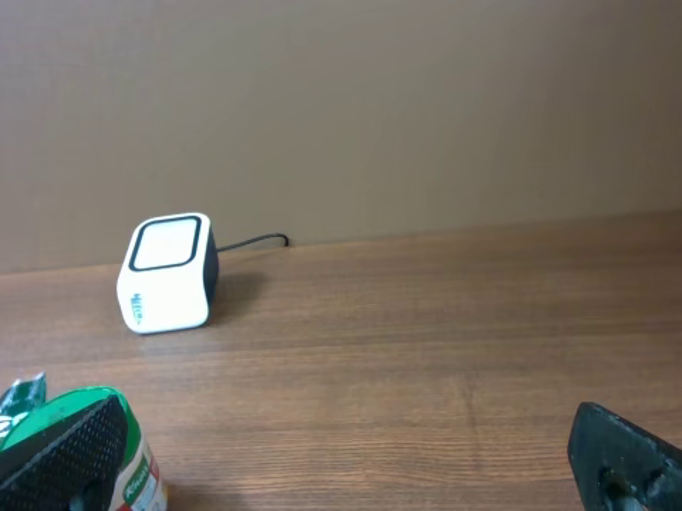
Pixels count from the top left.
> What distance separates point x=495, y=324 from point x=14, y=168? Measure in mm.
Looks like 638 millimeters.
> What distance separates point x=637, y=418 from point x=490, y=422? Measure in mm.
Looks like 100 millimeters.
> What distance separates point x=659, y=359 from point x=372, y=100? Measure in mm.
Looks like 402 millimeters.
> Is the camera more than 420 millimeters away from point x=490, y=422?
Nope.
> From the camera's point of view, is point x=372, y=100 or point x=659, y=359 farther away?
Point x=372, y=100 is further.
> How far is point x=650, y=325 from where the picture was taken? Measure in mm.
404 millimeters, roughly.
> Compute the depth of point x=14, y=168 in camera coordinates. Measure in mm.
Roughly 619 millimeters.
